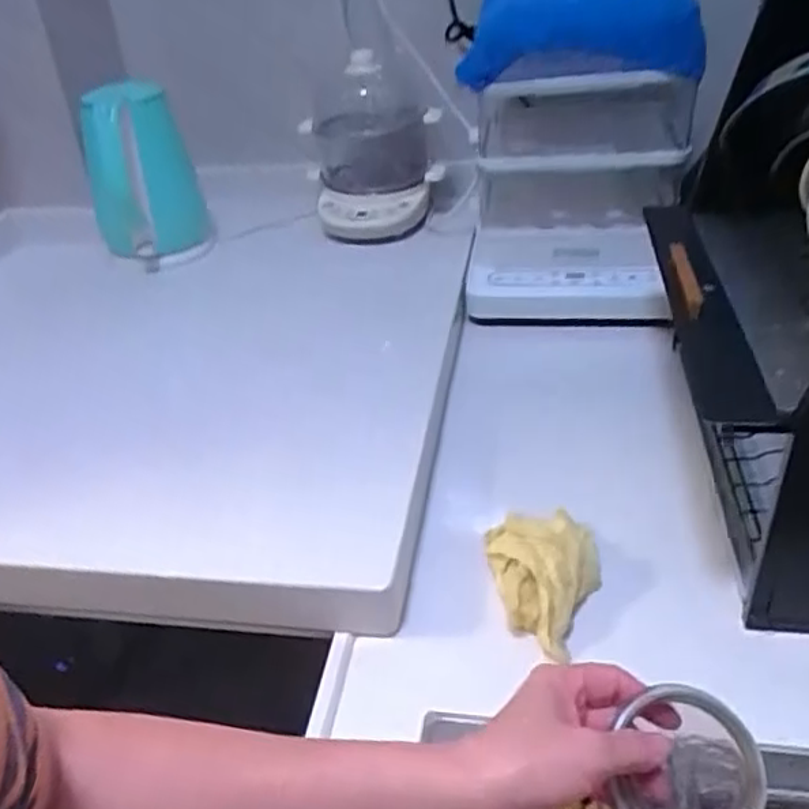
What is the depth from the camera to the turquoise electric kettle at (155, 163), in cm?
104.7
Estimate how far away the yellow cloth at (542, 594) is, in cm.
59.0
